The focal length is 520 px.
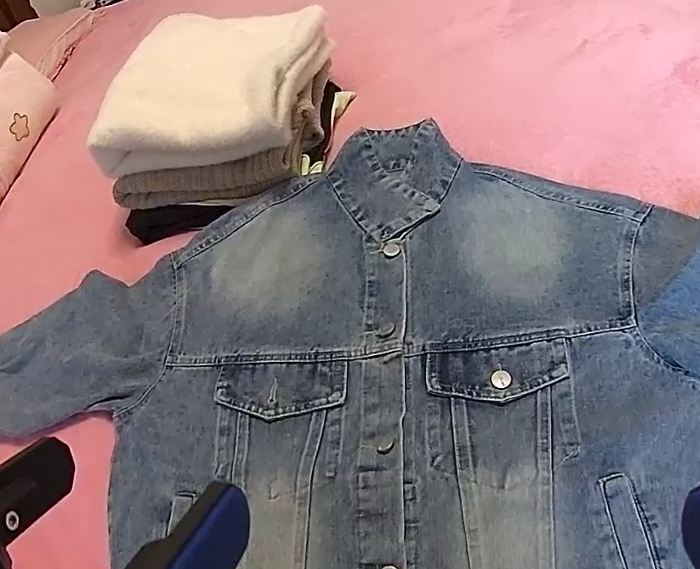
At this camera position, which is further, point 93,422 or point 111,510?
point 93,422

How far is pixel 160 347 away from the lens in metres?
0.543

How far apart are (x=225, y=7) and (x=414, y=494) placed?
1.249 metres

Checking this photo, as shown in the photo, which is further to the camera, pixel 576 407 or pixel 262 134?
pixel 262 134

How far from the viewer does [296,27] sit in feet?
2.126

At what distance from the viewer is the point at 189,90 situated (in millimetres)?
604

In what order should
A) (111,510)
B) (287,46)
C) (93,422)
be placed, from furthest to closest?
(287,46) > (93,422) > (111,510)

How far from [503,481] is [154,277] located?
470mm

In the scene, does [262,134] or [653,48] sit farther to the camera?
[653,48]

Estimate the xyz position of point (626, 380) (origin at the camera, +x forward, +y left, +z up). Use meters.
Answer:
(0.391, -0.231, -0.079)

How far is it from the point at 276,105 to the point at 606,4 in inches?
26.52

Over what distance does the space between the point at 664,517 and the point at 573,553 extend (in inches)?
3.16

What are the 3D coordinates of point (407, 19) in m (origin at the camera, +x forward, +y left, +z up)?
(0.882, -0.082, 0.495)

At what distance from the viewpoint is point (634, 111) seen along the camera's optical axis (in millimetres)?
592

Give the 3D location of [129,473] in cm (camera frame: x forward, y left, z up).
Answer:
(46.5, 22.9, -17.7)

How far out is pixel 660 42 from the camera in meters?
0.681

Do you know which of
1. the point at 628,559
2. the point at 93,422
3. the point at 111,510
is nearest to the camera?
the point at 628,559

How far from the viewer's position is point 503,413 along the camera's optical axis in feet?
1.338

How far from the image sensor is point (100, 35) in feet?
4.532

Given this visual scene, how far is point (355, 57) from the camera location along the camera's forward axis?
2.727ft

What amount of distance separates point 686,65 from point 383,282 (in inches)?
23.49

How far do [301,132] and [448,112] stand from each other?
0.198m

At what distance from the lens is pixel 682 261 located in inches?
16.34
